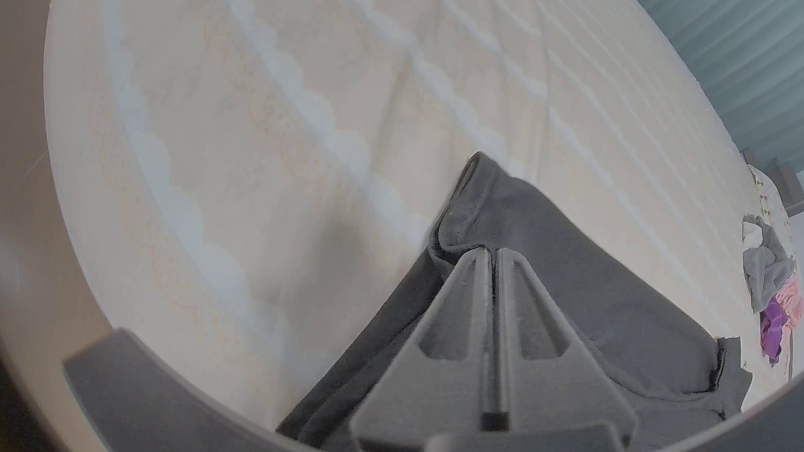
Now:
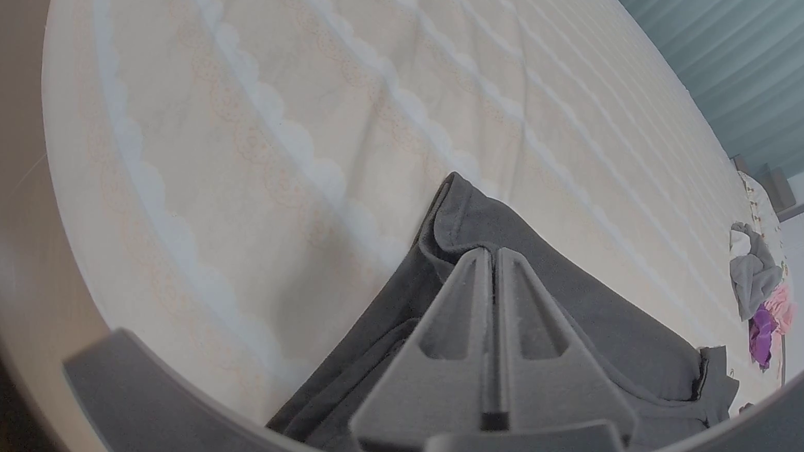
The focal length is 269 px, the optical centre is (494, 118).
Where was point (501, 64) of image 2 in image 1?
[522, 44]
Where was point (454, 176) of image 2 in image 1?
[480, 156]
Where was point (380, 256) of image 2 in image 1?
[406, 236]
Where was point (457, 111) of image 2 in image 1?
[481, 87]
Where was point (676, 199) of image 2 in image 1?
[693, 188]
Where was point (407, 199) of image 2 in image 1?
[435, 175]
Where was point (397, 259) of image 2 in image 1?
[423, 241]
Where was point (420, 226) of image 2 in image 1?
[446, 206]
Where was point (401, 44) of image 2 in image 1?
[423, 18]
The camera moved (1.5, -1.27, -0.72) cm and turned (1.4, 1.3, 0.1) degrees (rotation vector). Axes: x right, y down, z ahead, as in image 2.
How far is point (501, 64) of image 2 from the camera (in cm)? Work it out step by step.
In image 1: (522, 44)
Lens distortion: small
With the camera's turn undone = (522, 44) rotated by (-1.4, -1.3, -0.1) degrees = (516, 51)
Parallax in x = 516 − 501 = 15 px
Pixels from centre = 516 − 494 = 22 px
Depth = (focal length × move right − pixels from centre × move ahead) / parallax = (269 × 1.5 − 22 × (-0.72)) / 15 = (403.5 − (-15.84)) / 15 = 419.34 / 15 = 28.0 cm
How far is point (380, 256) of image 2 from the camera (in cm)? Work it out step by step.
In image 1: (406, 236)
Lens distortion: too large to triangulate
Depth by eye ≈ 12.5 cm
